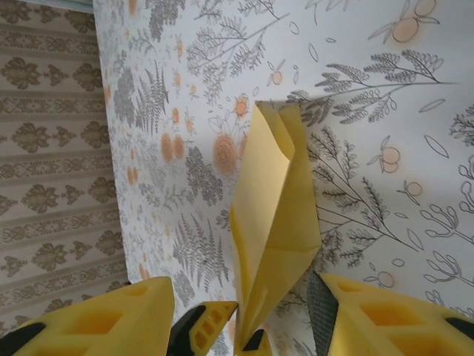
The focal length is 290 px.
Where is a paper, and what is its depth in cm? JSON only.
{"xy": [274, 215], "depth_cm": 18.6}
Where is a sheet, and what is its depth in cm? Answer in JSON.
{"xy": [375, 70], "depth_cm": 15.0}
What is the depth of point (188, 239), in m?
0.380
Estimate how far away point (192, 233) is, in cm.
36.7
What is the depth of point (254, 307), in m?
0.213
